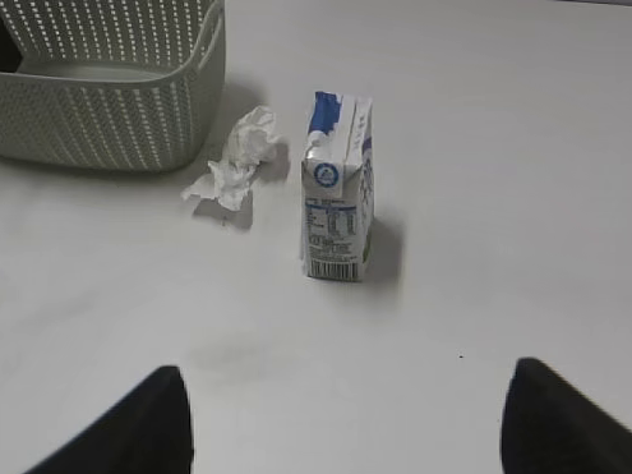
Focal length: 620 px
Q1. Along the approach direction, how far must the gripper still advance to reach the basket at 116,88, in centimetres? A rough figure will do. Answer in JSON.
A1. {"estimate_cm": 30}

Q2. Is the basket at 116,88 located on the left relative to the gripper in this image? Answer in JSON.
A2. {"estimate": true}

